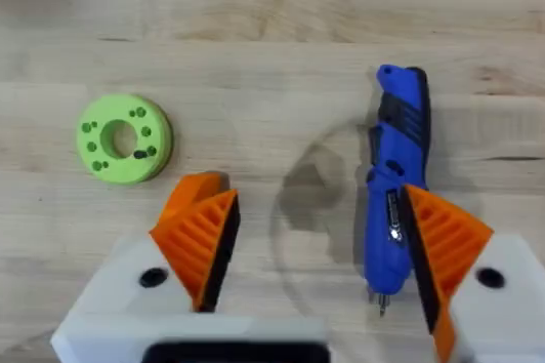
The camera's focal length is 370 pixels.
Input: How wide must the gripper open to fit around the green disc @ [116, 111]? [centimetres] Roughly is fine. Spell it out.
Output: Nine centimetres.
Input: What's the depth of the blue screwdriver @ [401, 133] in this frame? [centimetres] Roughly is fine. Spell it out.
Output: Thirty-three centimetres.
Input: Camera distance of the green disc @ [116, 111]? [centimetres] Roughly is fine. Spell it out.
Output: Thirty-six centimetres.
